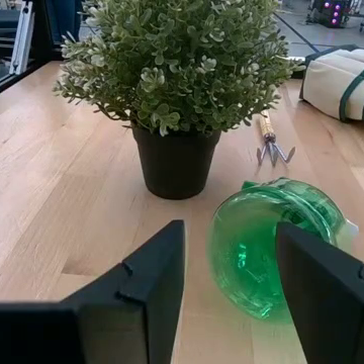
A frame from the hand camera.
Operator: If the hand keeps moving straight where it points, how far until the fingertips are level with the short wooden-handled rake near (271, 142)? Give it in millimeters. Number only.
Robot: 330
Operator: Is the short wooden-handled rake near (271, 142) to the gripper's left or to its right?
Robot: right
